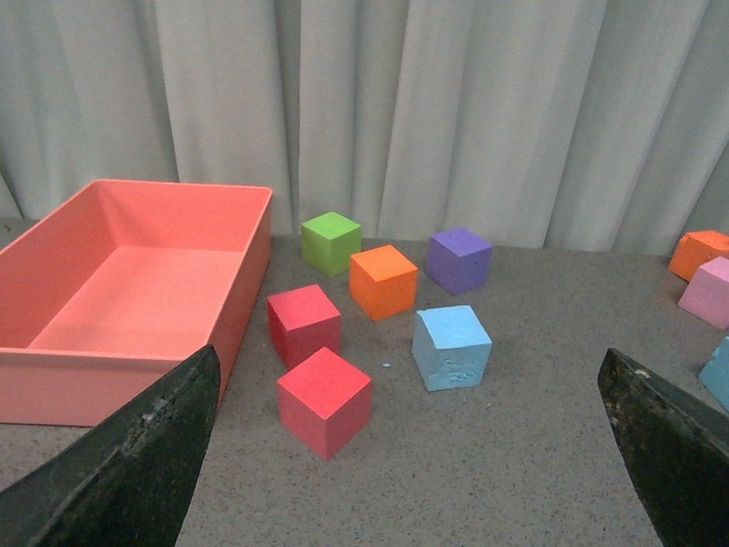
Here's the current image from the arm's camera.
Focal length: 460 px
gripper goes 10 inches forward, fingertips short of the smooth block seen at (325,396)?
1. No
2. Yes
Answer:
1
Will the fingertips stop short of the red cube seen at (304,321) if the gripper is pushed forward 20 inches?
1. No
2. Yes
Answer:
1
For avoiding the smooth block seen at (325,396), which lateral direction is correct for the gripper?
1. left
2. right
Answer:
2
